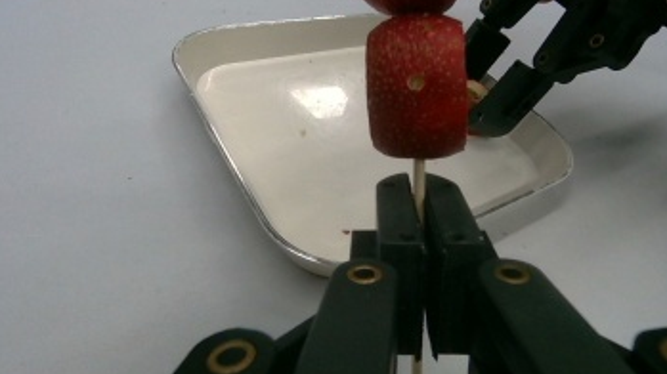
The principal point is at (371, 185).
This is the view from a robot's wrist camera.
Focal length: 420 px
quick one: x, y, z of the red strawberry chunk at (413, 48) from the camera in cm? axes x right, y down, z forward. 0.8, -2.5, 7.7
